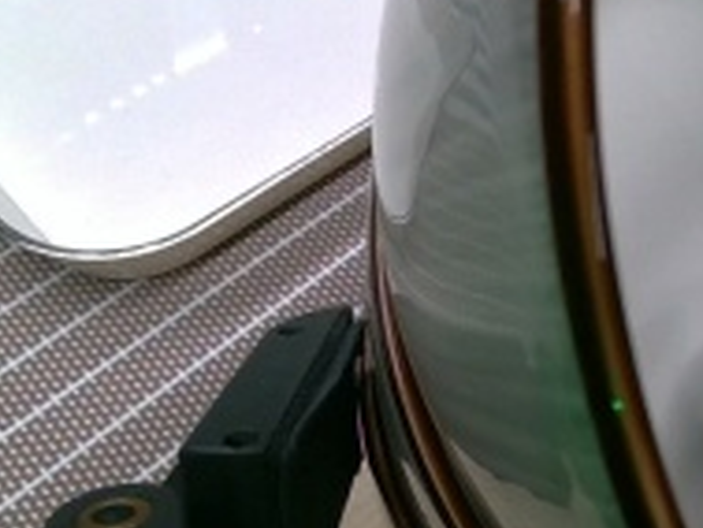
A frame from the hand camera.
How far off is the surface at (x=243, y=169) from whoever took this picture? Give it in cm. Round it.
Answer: 21cm
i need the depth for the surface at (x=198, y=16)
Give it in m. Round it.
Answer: 0.24m
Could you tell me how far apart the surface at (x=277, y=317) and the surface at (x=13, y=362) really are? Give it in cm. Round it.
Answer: 5cm
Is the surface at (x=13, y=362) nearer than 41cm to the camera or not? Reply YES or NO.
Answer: YES
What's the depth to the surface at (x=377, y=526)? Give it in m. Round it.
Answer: 0.16m
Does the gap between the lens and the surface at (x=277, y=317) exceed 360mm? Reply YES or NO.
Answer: NO
